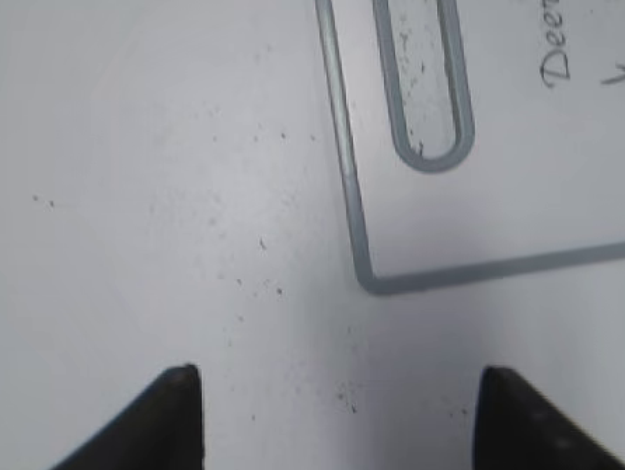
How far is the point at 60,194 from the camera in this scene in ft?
1.163

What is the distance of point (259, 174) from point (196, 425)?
0.782ft

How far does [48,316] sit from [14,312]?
0.058 feet

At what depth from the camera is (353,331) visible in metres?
0.346

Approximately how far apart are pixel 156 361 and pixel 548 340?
0.198 metres

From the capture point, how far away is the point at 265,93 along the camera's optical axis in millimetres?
344

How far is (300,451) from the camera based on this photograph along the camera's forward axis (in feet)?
1.153

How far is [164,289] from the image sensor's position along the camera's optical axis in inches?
13.89

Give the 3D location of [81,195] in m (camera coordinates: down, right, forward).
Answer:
(-0.020, -0.117, 0.354)

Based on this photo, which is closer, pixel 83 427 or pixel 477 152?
pixel 477 152

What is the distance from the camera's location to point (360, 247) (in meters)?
0.340

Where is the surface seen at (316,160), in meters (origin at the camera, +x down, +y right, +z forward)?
(-0.037, 0.002, 0.344)

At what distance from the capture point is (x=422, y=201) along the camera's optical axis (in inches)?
13.23

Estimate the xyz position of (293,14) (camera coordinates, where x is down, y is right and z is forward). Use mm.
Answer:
(-109, -9, 341)

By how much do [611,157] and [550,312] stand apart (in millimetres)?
80

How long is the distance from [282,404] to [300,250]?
79 millimetres

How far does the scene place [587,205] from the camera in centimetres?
32.9

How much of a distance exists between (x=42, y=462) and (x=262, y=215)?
172 mm

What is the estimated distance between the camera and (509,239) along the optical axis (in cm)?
33.3

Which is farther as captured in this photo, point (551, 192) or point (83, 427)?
point (83, 427)
